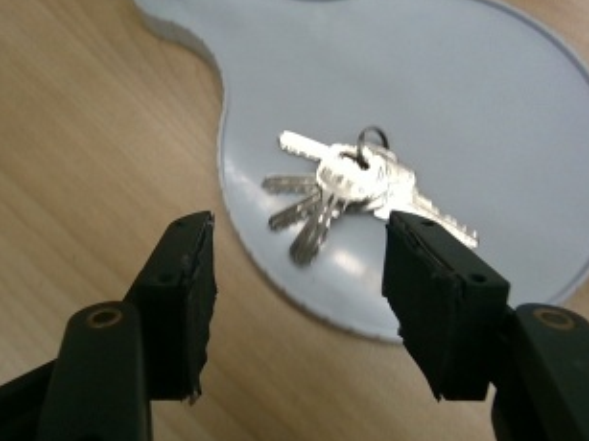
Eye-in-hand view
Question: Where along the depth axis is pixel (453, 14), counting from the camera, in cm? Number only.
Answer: 20.4

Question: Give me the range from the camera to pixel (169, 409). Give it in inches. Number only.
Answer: 6.6

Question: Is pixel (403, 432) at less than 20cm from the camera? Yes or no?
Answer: yes

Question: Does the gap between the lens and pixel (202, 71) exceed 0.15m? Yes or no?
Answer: yes

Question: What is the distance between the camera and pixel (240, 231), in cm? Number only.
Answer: 17.4

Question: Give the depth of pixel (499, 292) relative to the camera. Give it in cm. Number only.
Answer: 7.1

